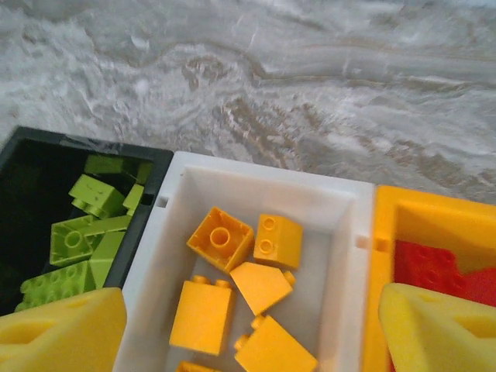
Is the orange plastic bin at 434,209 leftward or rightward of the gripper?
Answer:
Right
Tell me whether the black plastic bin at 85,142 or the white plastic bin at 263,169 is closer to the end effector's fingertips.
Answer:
The white plastic bin
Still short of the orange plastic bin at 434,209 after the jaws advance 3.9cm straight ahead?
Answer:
Yes
